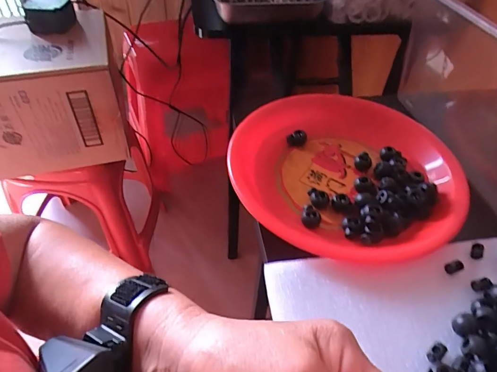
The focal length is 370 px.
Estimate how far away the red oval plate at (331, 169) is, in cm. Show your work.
Edge pixels: (226, 159), (470, 198)
True size: about 25.0 cm
Size in pixels = sqrt((470 - 226)^2 + (198 - 159)^2) = 247 px
Depth = focal length * true size / size in pixels = 370 * 25.0 / 247 = 37.4 cm
